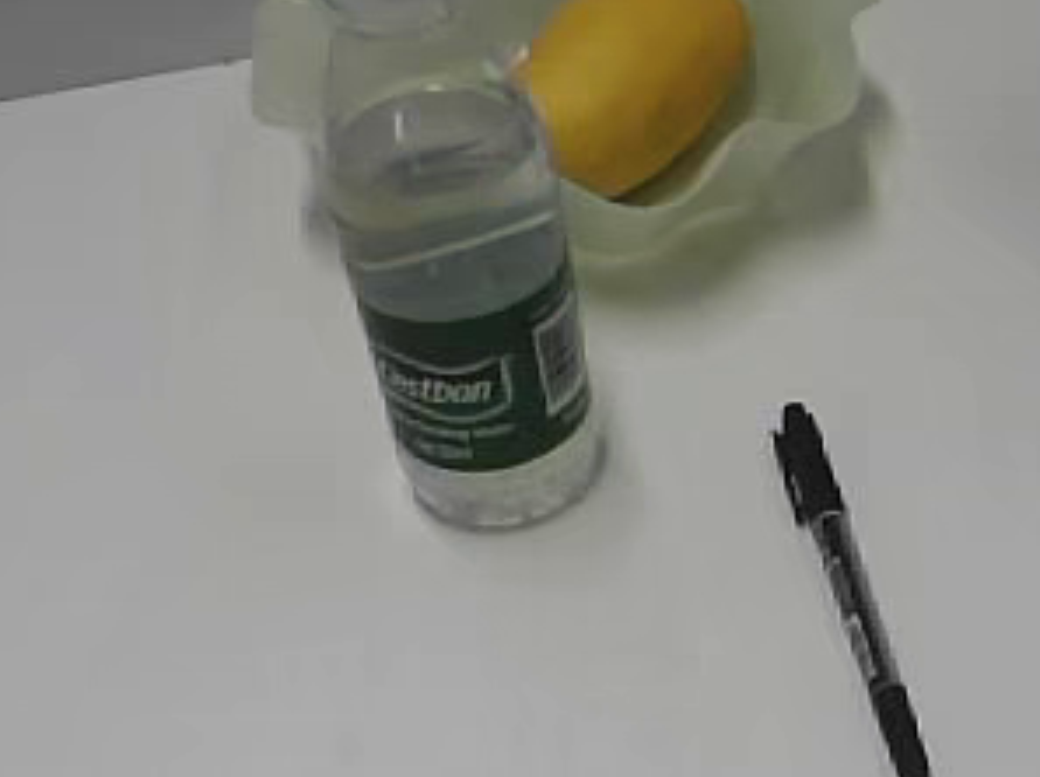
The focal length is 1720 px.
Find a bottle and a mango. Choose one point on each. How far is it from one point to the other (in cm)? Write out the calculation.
Bottle: pixel (439, 187), depth ≈ 41.6 cm
Mango: pixel (635, 64), depth ≈ 56.6 cm
Gap across the image ≈ 9.0 cm
Depth gap = 56.6 − 41.6 = 15.0 cm
Total distance = √(gap across the image² + depth gap²) = √(9.0² + 15.0²) = 17.5 cm
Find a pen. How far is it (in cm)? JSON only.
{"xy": [796, 446], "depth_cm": 49.8}
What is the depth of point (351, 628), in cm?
47.5
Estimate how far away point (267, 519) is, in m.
0.507
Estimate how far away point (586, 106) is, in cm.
55.8
